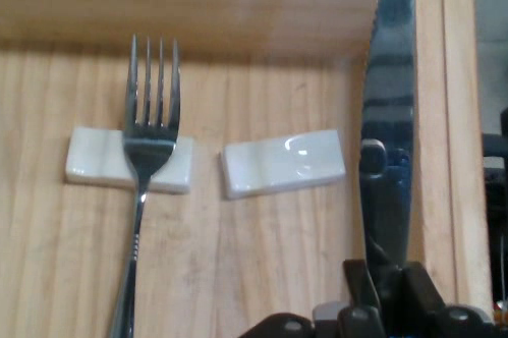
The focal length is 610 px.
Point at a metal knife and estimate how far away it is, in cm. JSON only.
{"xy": [388, 94], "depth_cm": 17.4}
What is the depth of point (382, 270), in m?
0.177
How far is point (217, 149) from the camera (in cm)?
39.3
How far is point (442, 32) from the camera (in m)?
0.328
